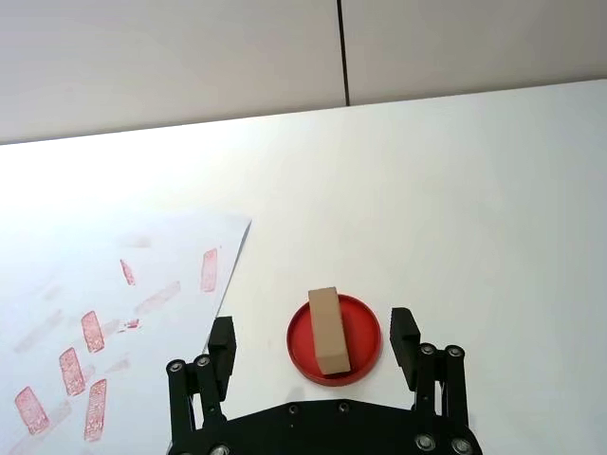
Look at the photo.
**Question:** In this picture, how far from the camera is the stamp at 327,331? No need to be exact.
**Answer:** About 9 inches.

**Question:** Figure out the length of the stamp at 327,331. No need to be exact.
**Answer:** About 2 inches.

